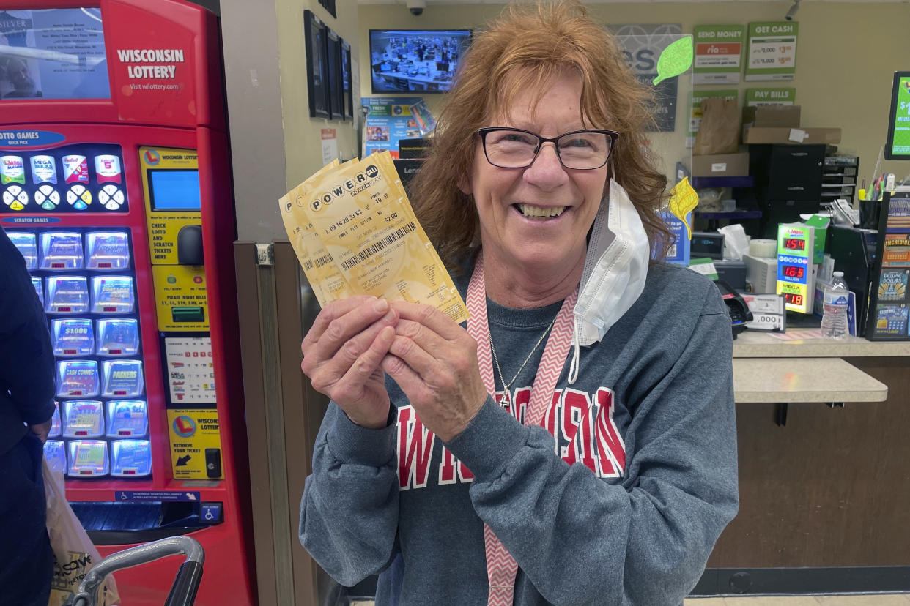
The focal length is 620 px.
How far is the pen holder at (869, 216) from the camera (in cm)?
263.3
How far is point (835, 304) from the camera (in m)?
2.561
